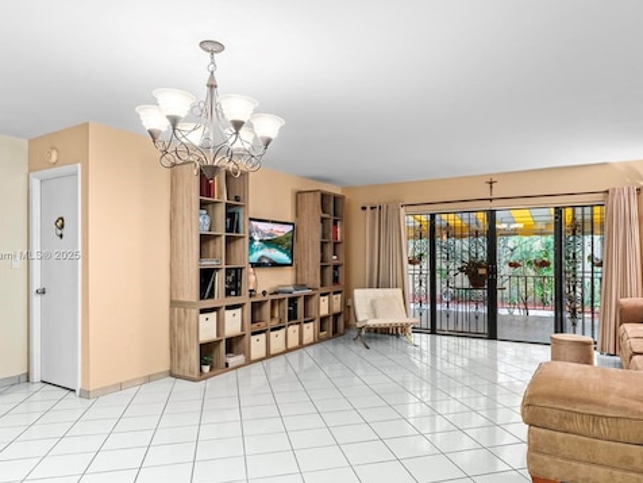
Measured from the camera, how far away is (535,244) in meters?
6.28

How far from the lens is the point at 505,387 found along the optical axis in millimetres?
4054

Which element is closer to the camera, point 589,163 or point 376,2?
point 376,2

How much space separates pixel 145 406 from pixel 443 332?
4650 mm

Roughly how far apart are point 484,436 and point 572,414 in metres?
0.90

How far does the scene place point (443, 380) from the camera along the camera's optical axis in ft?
14.2

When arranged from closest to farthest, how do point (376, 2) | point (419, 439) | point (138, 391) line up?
point (376, 2) → point (419, 439) → point (138, 391)

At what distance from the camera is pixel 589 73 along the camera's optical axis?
9.51 feet

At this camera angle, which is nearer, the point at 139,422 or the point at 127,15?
the point at 127,15

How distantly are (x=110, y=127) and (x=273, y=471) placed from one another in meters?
3.34

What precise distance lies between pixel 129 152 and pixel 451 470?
3.88 metres

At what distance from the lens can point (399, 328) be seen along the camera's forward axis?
21.6ft

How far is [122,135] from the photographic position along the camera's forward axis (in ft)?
14.0

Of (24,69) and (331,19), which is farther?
(24,69)

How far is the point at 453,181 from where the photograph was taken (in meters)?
6.68

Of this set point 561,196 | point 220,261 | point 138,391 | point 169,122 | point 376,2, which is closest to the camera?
point 376,2

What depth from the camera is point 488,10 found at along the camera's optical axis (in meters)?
2.16

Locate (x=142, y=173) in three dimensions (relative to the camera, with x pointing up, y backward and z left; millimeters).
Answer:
(667, -4442, 1773)

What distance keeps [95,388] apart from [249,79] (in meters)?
3.01

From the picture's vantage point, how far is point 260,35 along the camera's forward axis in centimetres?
243

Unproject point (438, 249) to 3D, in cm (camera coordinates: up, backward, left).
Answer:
(-14, -695, -189)

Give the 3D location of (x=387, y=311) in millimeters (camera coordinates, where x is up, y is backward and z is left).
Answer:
(-1063, -6503, -994)

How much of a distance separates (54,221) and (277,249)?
2.65 m
